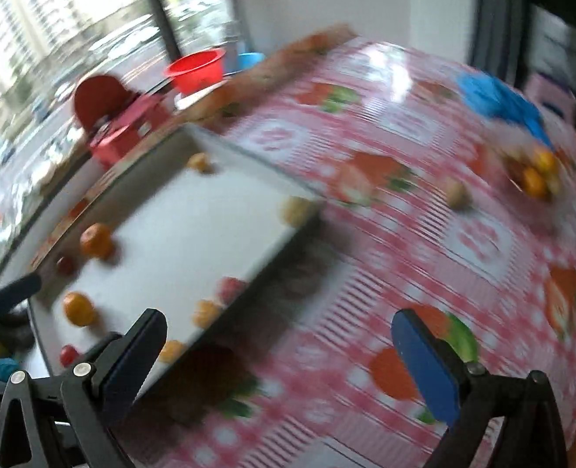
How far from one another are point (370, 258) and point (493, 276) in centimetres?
12.0

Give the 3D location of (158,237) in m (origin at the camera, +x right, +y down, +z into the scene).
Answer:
(-0.131, 0.004, 0.250)

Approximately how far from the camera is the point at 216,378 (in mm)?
178

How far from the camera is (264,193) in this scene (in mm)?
262

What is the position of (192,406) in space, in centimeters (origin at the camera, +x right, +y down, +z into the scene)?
(-7.2, 13.3, 16.6)

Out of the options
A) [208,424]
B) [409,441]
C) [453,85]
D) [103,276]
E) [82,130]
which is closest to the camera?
[409,441]

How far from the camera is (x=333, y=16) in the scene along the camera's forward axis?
1.099m

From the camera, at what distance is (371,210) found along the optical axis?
24.0 centimetres

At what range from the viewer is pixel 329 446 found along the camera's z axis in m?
0.142

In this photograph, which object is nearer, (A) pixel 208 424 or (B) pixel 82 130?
(A) pixel 208 424

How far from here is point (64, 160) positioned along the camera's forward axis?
1.022 meters

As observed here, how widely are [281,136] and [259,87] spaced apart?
136 millimetres

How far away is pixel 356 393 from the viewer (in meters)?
0.161

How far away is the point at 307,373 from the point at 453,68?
0.580 metres

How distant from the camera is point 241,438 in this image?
15.1 cm

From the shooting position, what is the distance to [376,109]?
0.326 metres

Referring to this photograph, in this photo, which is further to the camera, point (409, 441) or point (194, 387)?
point (194, 387)

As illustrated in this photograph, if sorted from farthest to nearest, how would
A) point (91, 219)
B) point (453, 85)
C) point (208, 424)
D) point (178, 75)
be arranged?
point (178, 75), point (453, 85), point (91, 219), point (208, 424)

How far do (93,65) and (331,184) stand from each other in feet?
7.700

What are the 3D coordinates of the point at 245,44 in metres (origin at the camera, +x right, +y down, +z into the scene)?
(-0.292, -1.370, 1.582)

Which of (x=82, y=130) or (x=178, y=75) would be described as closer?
(x=82, y=130)

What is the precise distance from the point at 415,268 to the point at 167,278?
0.215m

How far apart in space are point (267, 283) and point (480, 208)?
0.738 ft
